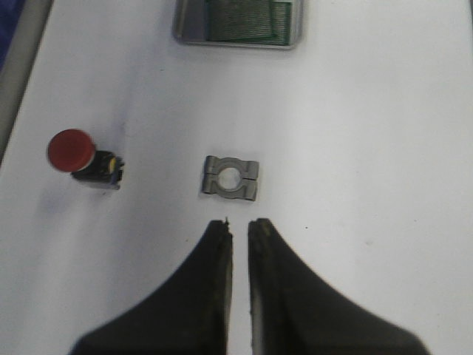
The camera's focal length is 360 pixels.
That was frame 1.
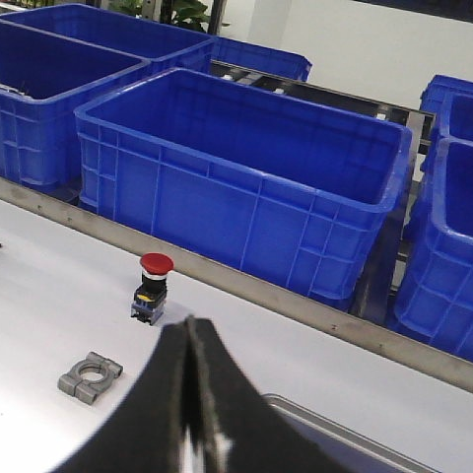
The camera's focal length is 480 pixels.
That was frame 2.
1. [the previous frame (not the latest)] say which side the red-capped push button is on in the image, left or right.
Left
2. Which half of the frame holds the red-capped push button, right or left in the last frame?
Left
